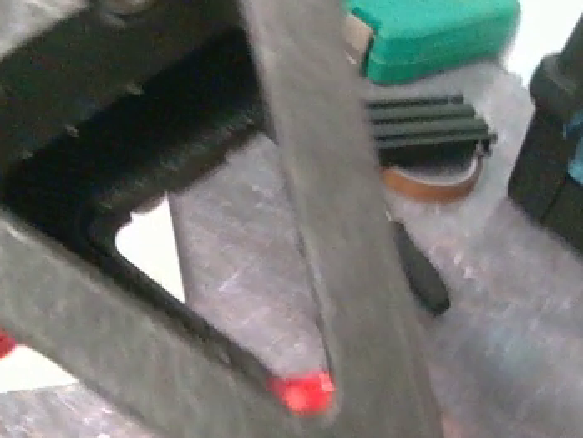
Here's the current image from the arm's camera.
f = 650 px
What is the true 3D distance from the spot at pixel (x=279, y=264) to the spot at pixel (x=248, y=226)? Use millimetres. About 39 mm apart.
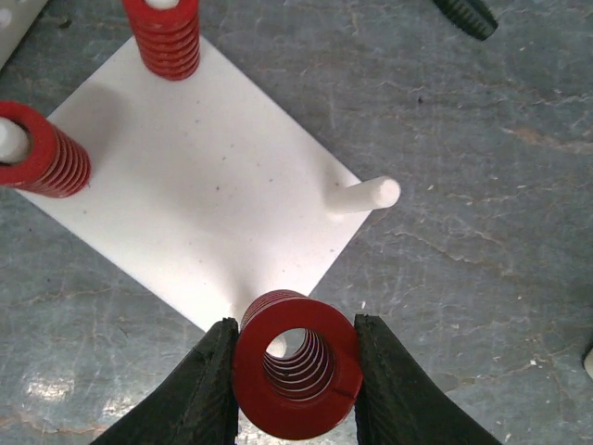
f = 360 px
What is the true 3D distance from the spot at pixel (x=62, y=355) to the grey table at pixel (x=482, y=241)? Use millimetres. About 267 mm apart.
